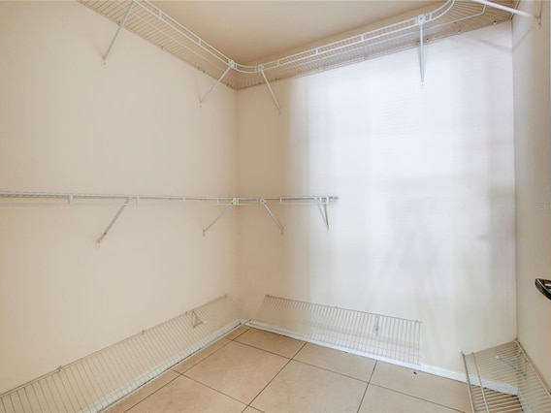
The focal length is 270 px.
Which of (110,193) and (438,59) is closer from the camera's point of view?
(110,193)

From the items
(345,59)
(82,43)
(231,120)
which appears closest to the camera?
(82,43)

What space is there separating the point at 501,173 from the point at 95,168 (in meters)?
2.43

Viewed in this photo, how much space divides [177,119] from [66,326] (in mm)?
1493

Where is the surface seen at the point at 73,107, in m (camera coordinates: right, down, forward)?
(-1.09, -0.54, 1.41)

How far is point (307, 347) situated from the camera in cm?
218

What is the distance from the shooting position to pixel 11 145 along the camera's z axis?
3.90 ft

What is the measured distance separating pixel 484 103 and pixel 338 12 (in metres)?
1.14

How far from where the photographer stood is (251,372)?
1845 millimetres

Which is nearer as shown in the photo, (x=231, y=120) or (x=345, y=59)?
(x=345, y=59)

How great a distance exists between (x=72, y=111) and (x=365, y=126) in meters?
1.91

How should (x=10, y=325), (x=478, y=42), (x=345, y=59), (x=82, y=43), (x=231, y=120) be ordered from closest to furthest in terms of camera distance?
(x=10, y=325) < (x=82, y=43) < (x=478, y=42) < (x=345, y=59) < (x=231, y=120)

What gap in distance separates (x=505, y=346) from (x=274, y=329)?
1616 mm

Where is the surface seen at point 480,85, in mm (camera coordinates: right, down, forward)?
(1293, -764, 1773)

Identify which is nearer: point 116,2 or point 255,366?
point 116,2

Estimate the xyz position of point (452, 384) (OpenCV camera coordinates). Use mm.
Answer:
(1132, 1144, 1790)

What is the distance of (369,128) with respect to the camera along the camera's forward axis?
2093 mm

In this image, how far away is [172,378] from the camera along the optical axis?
5.78 feet

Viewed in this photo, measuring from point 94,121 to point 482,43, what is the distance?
2.42 m

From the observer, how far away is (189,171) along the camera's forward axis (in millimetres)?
2133

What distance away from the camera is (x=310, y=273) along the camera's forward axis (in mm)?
2324

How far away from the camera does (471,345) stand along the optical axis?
1.82m

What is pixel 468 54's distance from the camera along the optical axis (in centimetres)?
180
